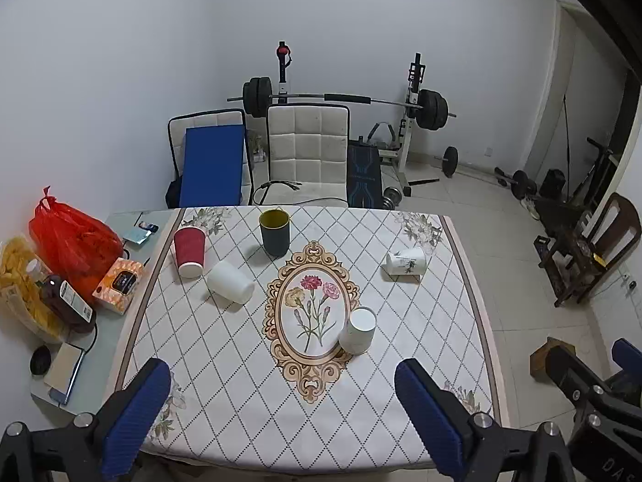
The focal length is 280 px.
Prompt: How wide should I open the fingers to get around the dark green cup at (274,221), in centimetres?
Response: around 6.6 cm

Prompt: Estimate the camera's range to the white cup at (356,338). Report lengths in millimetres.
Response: around 502 mm

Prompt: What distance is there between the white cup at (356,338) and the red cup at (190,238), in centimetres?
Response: around 45.3 cm

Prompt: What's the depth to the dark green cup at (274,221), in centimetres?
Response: around 67.8 cm

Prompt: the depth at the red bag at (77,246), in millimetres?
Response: around 596 mm

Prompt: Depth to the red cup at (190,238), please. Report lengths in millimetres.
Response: around 672 mm

